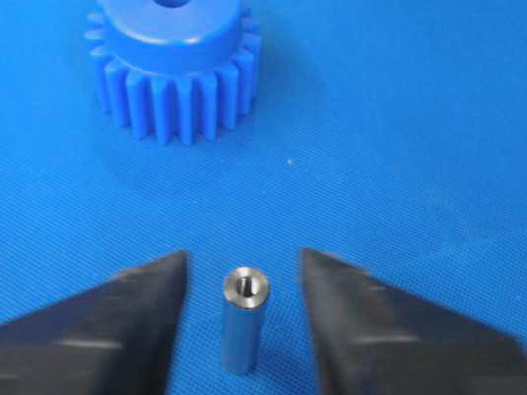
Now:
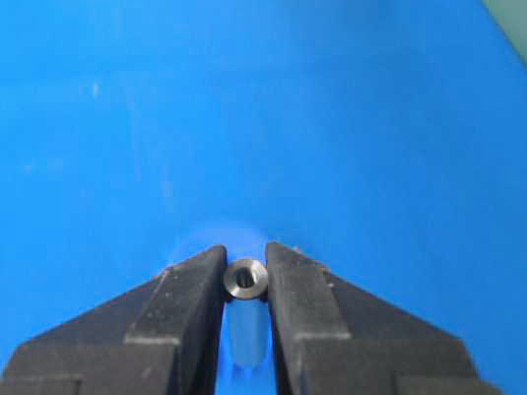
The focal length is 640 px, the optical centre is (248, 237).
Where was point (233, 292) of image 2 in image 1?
moved
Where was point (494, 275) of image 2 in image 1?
[491, 33]
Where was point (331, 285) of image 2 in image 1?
on the gripper
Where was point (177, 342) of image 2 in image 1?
on the gripper
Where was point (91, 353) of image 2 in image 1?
on the gripper
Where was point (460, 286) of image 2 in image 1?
[453, 44]
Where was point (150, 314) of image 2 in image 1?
on the gripper
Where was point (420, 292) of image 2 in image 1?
[407, 51]
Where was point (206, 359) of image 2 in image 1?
on the gripper
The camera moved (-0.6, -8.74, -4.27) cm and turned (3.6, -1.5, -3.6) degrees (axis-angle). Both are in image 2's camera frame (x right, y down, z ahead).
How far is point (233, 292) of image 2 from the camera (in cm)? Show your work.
Same point in image 1: it moved, so can't triangulate
Estimated depth: about 13.5 cm
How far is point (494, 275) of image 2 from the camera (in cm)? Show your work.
Same point in image 1: (491, 33)
Lens distortion: small
Without the rotation = (491, 33) rotated by (-3.6, 1.5, 3.6) degrees = (517, 91)
Shift in y = 91 - 275 = -184 px
Pixels from centre = 91 - 237 = -146 px
Depth = (focal length * move down - pixels from centre * move ahead) / shift = (640 * (-8.74) - (-146) * (-4.27)) / (-184) = (-5593.6 - 623.42) / (-184) = -6217.02 / (-184) = 33.8 cm
